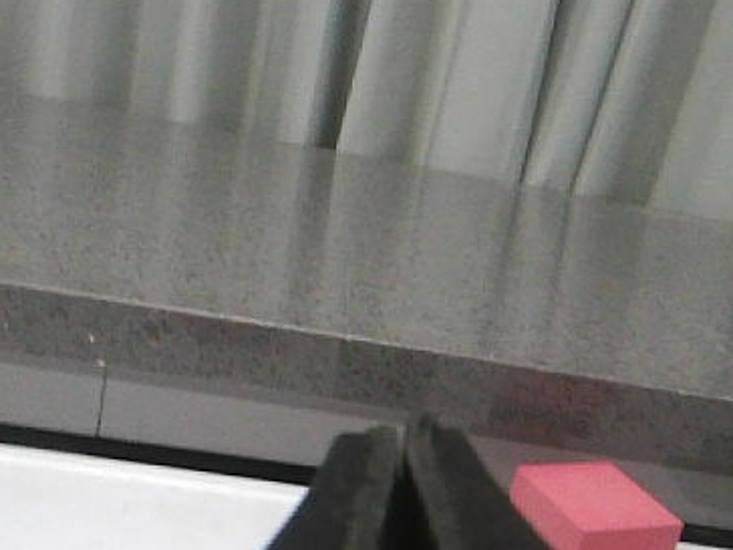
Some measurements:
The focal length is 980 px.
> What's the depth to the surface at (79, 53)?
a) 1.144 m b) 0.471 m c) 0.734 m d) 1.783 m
a
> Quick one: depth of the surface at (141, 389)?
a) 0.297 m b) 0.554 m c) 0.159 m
b
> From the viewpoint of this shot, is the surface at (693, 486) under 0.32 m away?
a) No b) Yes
a
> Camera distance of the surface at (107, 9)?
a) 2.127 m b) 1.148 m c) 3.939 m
b
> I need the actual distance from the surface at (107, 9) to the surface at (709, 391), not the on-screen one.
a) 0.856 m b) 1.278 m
a
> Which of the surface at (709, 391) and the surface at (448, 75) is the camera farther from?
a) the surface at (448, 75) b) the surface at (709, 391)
a
